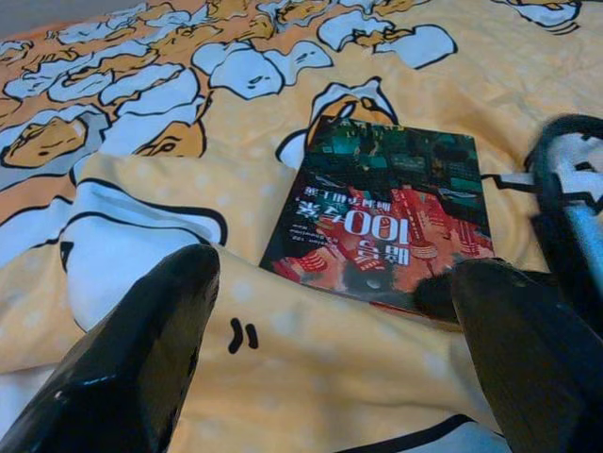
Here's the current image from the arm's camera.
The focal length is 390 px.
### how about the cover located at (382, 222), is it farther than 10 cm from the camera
yes

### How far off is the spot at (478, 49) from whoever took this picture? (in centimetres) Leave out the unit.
45.7

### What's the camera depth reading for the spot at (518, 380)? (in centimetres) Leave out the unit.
7.0

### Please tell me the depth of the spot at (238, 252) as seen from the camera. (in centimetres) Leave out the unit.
24.4

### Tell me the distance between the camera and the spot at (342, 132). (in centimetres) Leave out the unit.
33.3

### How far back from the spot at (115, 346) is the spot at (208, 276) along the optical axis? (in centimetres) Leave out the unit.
3.5

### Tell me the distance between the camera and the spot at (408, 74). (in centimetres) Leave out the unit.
42.7

